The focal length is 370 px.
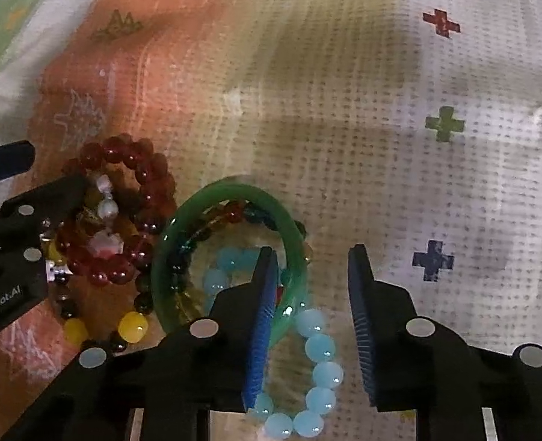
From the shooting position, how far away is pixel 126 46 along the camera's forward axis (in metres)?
0.18

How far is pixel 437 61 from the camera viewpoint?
141 mm

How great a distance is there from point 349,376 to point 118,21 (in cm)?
23.0

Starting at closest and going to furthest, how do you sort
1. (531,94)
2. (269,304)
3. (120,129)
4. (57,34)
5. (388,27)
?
(269,304) < (531,94) < (388,27) < (120,129) < (57,34)

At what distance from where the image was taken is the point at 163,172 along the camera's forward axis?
0.17 metres

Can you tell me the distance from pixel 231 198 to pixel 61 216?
0.08 meters

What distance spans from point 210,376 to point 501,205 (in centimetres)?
12.3

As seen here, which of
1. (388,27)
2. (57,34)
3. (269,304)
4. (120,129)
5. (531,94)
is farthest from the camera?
(57,34)

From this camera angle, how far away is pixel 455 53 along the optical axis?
14.0 cm

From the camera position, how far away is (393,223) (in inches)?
5.43

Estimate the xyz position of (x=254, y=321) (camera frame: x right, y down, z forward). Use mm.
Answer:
(-4, 24, 87)

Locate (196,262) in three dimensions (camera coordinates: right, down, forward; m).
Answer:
(-0.032, 0.018, 0.156)

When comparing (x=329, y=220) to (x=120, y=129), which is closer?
(x=329, y=220)

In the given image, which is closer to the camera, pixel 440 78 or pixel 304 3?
pixel 440 78

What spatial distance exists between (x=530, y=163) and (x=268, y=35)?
0.442 feet

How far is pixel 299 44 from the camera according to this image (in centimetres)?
15.9

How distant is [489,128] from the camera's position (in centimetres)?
13.1

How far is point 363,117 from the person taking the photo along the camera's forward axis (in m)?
0.15

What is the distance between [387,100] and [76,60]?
0.18 m

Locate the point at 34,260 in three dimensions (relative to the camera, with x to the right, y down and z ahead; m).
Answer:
(-0.081, 0.016, 0.107)

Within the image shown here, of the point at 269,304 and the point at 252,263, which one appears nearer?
the point at 269,304

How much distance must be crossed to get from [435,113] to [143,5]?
183mm

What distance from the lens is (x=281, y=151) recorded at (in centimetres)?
15.4
